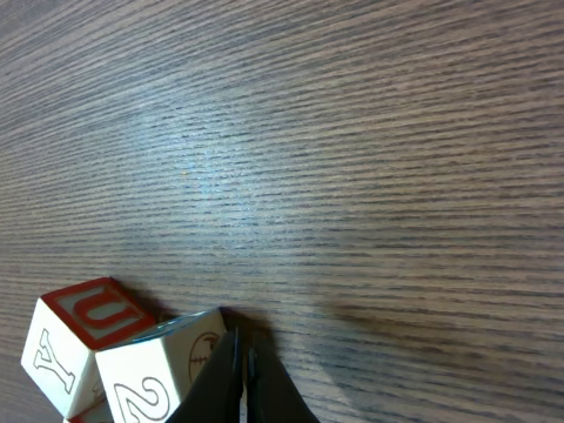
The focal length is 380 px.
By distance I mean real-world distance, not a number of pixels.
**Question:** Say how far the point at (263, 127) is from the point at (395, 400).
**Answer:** 8.4 cm

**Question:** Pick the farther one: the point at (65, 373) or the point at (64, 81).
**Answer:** the point at (64, 81)

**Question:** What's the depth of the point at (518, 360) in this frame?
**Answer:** 9.2 cm

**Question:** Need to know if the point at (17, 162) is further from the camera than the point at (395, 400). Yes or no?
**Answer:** yes

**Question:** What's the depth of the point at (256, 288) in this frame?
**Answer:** 11.8 cm

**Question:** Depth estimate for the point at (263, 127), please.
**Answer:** 11.3 cm

